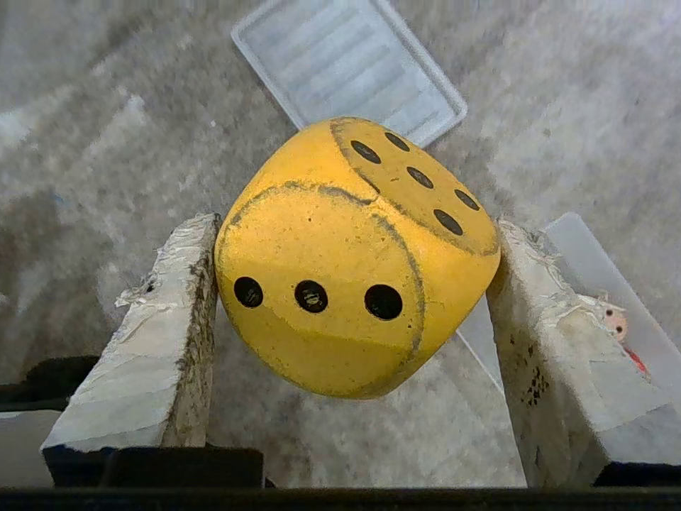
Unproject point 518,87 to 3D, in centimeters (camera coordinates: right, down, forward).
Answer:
(21.8, -20.6, 57.2)

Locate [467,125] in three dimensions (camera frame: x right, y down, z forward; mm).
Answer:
(155, -159, 571)

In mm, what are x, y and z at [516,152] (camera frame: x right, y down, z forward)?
(214, -125, 570)

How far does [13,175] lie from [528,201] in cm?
66.6

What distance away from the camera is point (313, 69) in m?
0.575

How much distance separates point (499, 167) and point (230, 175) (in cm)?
33.4

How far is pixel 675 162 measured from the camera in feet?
1.862

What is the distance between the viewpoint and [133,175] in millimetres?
578

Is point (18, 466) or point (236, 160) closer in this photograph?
point (18, 466)

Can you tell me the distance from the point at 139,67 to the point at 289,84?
201 millimetres

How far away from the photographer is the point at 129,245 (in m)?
0.575

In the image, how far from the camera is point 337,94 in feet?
1.882

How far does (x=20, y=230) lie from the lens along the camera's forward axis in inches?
22.76

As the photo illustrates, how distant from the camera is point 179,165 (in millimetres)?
577

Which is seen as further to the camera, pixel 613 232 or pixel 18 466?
pixel 613 232

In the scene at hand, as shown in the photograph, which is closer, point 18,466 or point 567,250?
point 18,466

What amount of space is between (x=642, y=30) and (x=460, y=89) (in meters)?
0.229

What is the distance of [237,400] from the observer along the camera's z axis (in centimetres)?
56.7

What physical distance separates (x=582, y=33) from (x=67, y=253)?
2.323 feet

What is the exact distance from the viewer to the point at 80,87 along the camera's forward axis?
582 mm

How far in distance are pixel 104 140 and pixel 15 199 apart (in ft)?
0.474
